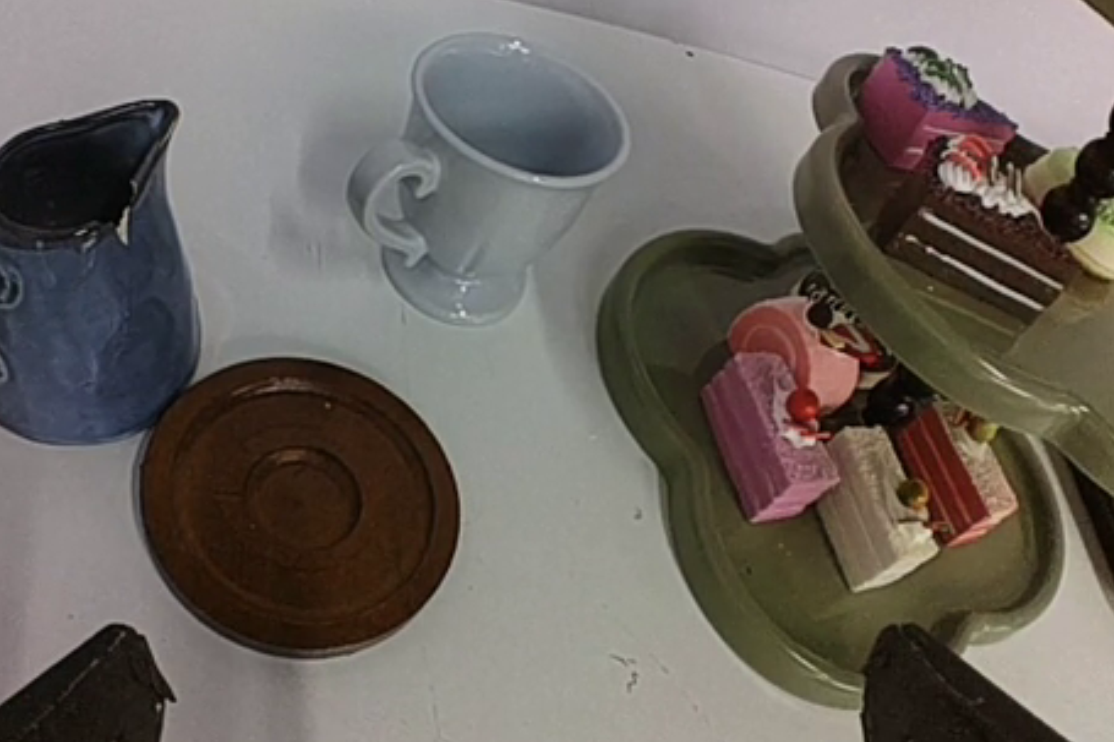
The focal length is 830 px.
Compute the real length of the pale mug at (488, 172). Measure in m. Around 0.117 m, longest side.
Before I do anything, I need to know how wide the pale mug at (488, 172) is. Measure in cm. The pale mug at (488, 172): about 7.4 cm.
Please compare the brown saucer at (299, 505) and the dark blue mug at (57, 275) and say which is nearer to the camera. The dark blue mug is in front.
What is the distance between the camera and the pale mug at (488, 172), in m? It's roughly 0.283 m from the lens.
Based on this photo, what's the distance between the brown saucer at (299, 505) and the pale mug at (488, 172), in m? About 0.130 m apart.
